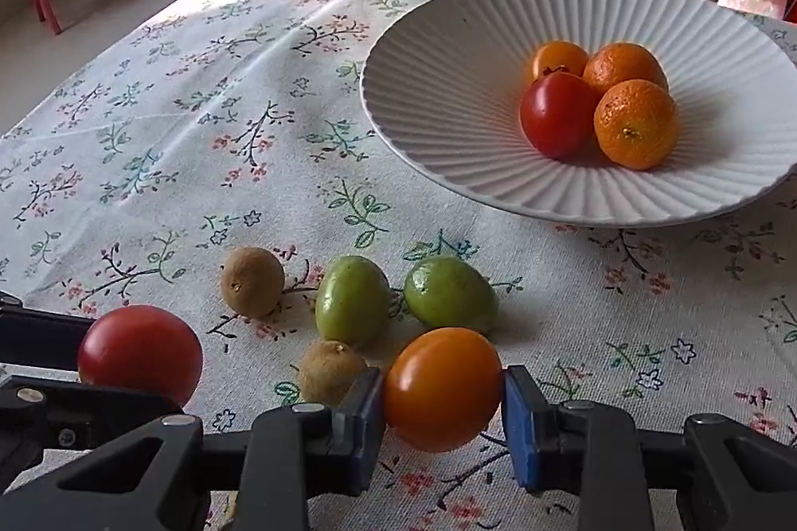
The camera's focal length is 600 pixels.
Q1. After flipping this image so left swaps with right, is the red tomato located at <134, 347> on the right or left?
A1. right

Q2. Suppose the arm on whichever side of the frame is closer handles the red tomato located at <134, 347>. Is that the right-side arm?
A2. no

